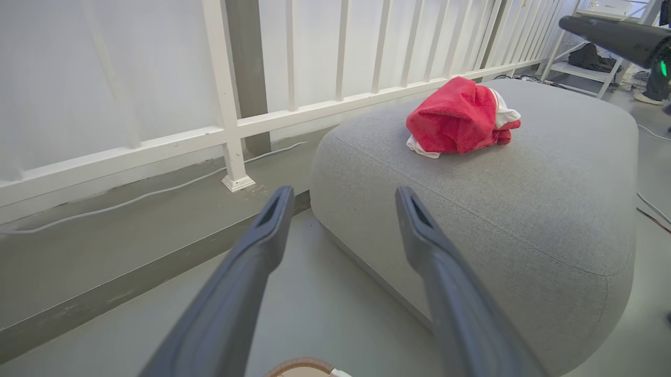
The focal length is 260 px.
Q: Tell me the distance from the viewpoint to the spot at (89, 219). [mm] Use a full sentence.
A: The estimated depth of the spot at (89, 219) from the camera is 601 mm.
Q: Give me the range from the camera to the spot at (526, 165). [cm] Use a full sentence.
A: The spot at (526, 165) sits 40.3 cm from the camera.
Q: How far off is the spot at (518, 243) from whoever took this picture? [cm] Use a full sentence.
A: The spot at (518, 243) sits 31.8 cm from the camera.
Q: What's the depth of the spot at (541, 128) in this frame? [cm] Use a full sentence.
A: The distance from the camera to the spot at (541, 128) is 51.8 cm.
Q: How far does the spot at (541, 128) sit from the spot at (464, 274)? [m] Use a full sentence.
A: Between the spot at (464, 274) and the spot at (541, 128), the distance is 0.615 m.
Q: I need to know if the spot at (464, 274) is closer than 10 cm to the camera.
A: yes
